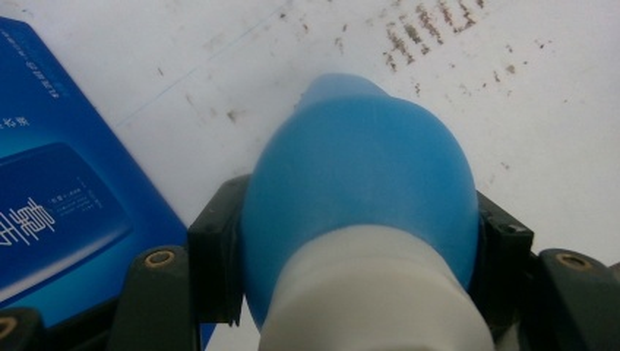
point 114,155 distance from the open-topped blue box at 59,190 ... 58 millimeters
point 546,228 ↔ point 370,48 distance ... 196 millimeters
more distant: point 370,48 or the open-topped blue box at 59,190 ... point 370,48
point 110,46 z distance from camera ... 219 millimeters
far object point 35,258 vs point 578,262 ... point 35,258
